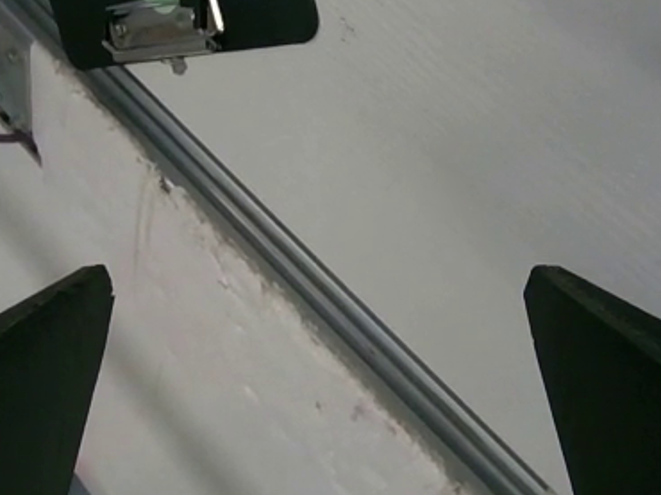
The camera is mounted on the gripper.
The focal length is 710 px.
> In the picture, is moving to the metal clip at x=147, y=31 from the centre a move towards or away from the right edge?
away from
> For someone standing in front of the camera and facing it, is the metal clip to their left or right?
right
